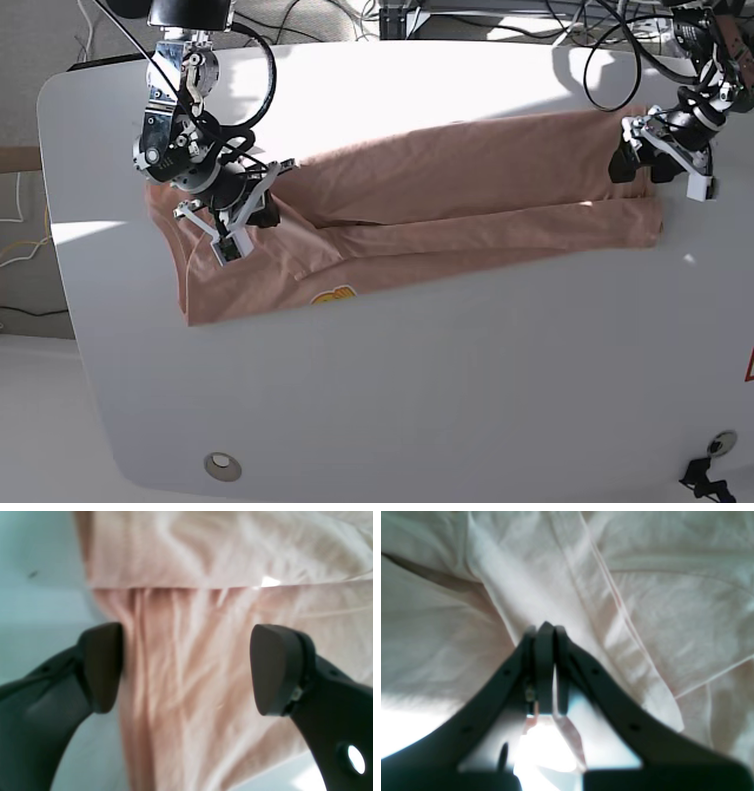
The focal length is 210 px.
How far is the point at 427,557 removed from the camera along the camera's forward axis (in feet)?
0.515

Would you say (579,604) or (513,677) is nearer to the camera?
(513,677)

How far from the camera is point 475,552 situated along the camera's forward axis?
0.141 meters

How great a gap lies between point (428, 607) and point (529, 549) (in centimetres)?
9.2

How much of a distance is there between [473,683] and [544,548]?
112mm

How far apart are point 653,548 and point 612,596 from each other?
0.150 ft

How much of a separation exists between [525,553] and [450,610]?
73mm

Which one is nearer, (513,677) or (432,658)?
(513,677)

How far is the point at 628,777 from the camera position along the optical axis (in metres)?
0.041

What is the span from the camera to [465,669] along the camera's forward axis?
0.517 feet

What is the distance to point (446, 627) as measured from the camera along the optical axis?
0.160 m

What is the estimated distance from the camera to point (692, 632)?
149mm

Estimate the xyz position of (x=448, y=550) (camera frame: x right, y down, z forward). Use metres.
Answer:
(-0.091, -0.076, 0.155)

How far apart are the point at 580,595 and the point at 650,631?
0.177 feet

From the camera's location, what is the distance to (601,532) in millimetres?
157

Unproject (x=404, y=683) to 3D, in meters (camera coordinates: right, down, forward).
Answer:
(-0.125, 0.025, 0.153)

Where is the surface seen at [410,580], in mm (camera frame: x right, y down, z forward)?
(-125, -57, 160)

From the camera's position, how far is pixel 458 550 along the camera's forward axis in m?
0.153

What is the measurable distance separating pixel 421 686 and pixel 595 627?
0.137 meters

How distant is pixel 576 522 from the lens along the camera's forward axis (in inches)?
5.93

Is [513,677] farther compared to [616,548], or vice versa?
[616,548]
